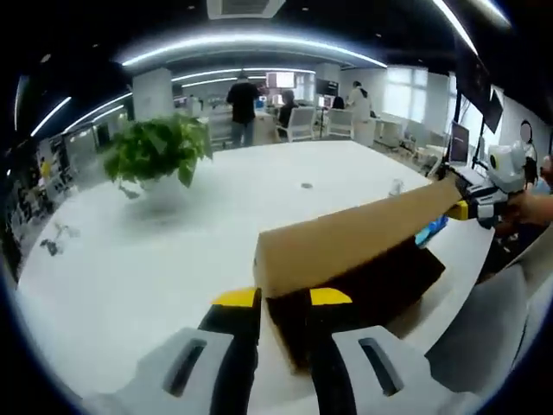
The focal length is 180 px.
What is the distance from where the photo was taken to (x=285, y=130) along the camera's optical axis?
2.62 m

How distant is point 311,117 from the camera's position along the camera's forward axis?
263.1 centimetres

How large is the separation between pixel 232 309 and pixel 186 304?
27.3 centimetres

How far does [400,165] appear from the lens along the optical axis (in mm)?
885

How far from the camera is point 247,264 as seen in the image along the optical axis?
0.35m

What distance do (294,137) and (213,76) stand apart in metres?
4.00

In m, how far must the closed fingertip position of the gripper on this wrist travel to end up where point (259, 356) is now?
0.19

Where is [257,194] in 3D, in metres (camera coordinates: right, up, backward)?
(-0.084, 0.036, -0.588)

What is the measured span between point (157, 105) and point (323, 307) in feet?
18.87

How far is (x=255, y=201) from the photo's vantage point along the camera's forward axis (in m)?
0.56

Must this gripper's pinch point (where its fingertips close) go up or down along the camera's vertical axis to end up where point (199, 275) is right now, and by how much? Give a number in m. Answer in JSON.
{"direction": "down", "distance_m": 0.090}

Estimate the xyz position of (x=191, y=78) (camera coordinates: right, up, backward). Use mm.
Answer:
(-2800, 3896, -4040)

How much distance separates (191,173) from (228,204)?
0.504ft

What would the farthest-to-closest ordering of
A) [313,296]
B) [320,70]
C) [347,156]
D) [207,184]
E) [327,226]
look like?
[320,70] > [347,156] > [207,184] > [327,226] > [313,296]

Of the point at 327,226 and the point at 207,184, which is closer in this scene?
the point at 327,226

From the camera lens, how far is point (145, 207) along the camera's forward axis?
520 mm

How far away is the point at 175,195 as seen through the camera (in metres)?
0.51

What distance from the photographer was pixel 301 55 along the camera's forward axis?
4051 mm

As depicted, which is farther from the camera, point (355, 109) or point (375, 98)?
point (375, 98)

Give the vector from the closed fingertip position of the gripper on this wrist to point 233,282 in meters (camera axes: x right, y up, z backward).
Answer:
(-0.091, -0.094, -0.192)

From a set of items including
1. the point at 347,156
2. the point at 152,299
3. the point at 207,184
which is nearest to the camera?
the point at 152,299

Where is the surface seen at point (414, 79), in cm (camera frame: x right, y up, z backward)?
(351.3, 337.1, -302.5)

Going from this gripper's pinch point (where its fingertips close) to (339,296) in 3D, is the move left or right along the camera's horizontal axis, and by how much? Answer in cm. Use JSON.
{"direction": "right", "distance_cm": 3.3}

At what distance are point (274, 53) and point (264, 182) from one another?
538.9 centimetres

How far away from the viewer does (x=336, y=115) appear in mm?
2962

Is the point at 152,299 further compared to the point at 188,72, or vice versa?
the point at 188,72

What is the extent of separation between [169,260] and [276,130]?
292.3 cm
